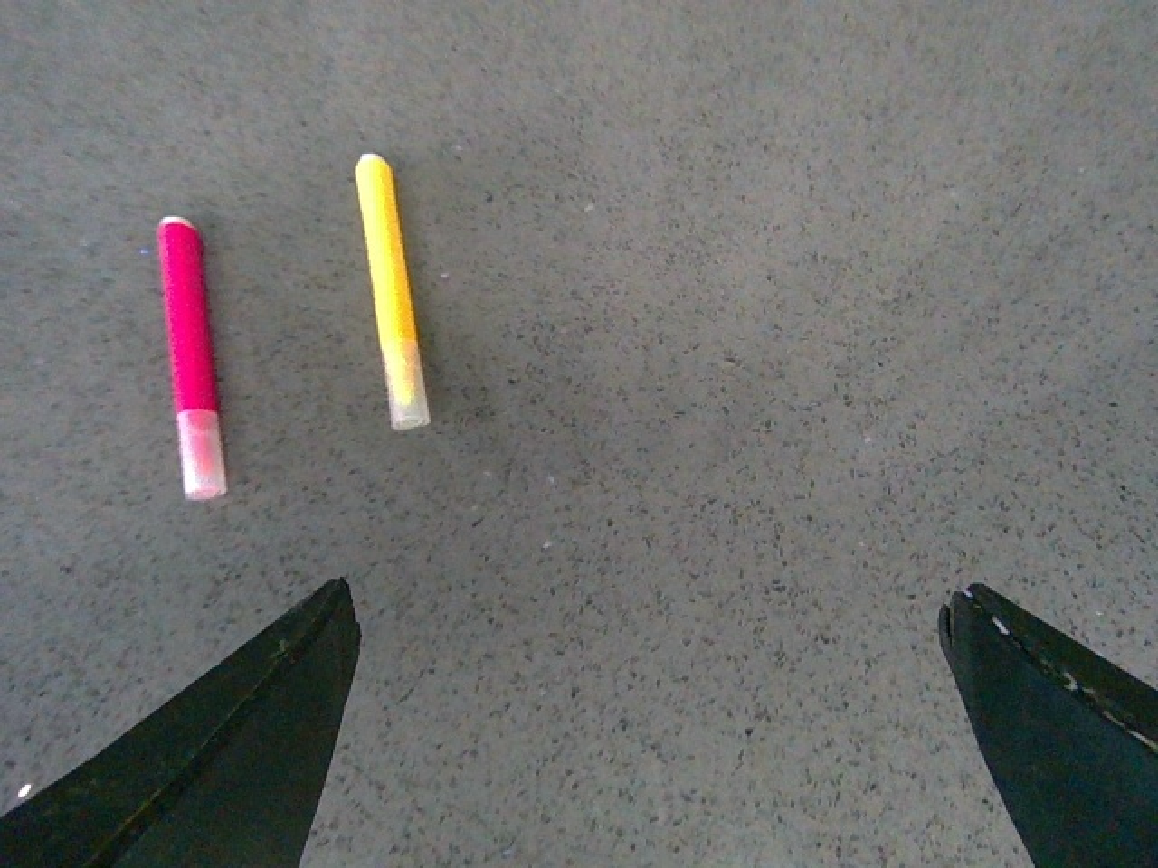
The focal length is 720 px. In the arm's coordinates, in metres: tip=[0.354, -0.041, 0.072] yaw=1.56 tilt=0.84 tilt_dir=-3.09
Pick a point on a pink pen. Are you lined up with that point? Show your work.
Pink pen: at (178, 243)
Going straight down, the gripper lands at: (632, 649)
Error right in the image ≈ -0.200 m
Error up in the image ≈ 0.172 m
Image right, in the arm's axes = (cos(yaw), sin(yaw)) = (cos(1.56), sin(1.56)) = (0.011, 1.000)
Image up, in the arm's axes = (-sin(yaw), cos(yaw)) = (-1.000, 0.011)
Move = error right · image right + error up · image up = -0.200 · (0.011, 1.000) + 0.172 · (-1.000, 0.011) = (-0.174, -0.198) m
Goal = tip + move = (0.354, -0.041) + (-0.174, -0.198) = (0.180, -0.239) m
Distance to move = √((-0.174)² + (-0.198)²) = 0.264 m
Lined up (within 0.02 m)? 0.264 ≥ 0.02, so no
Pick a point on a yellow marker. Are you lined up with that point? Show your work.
Yellow marker: at (375, 179)
Going straight down, the gripper lands at: (632, 649)
Error right in the image ≈ -0.113 m
Error up in the image ≈ 0.202 m
Image right, in the arm's axes = (cos(yaw), sin(yaw)) = (cos(1.56), sin(1.56)) = (0.011, 1.000)
Image up, in the arm's axes = (-sin(yaw), cos(yaw)) = (-1.000, 0.011)
Move = error right · image right + error up · image up = -0.113 · (0.011, 1.000) + 0.202 · (-1.000, 0.011) = (-0.203, -0.111) m
Goal = tip + move = (0.354, -0.041) + (-0.203, -0.111) = (0.151, -0.152) m
Distance to move = √((-0.203)² + (-0.111)²) = 0.231 m
Lined up (within 0.02 m)? 0.231 ≥ 0.02, so no
